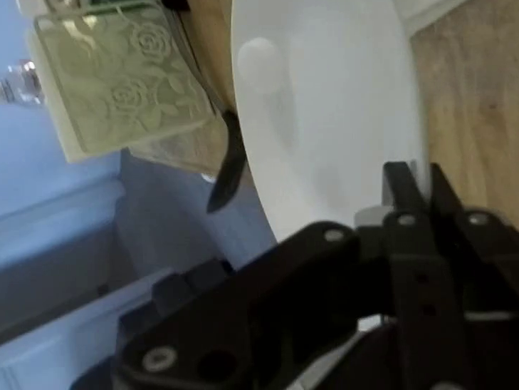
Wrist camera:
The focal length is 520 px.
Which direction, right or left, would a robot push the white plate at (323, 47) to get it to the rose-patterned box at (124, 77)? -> left
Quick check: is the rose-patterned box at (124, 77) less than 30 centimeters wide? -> yes
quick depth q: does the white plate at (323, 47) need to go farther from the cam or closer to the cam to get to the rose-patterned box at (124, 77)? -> farther
